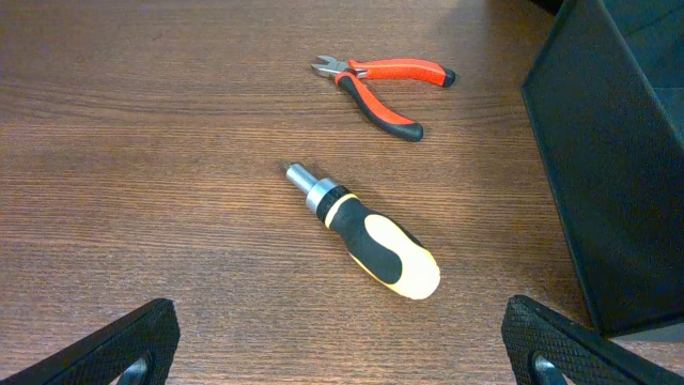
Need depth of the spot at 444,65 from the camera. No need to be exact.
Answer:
11 inches
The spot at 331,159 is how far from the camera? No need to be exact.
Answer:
9 inches
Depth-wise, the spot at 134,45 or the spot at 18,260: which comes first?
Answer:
the spot at 18,260
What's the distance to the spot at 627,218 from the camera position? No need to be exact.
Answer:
6 inches
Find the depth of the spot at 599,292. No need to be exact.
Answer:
7 inches
